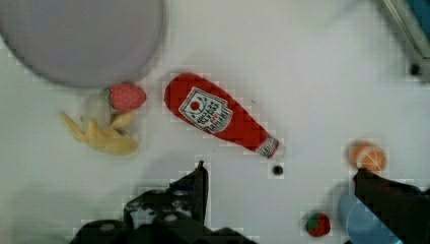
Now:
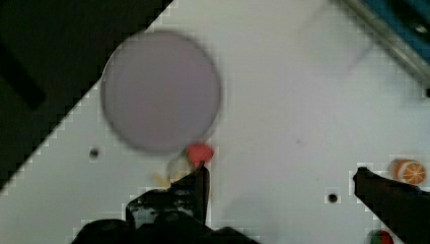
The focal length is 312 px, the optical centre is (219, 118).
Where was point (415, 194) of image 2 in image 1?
on the gripper
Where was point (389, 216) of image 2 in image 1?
on the gripper
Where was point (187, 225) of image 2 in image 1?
on the gripper
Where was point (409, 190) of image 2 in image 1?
on the gripper
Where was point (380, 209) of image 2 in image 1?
on the gripper
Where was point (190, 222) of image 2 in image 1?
on the gripper
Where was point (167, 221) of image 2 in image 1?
on the gripper
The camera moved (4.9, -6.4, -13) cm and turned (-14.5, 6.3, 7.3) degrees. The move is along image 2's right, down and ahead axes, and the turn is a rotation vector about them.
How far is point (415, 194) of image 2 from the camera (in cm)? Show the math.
In image 1: it moves with the camera, so can't triangulate
Estimated depth ≈ 13.0 cm
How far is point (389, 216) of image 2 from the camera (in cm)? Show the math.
In image 1: it moves with the camera, so can't triangulate
Estimated depth ≈ 14.3 cm
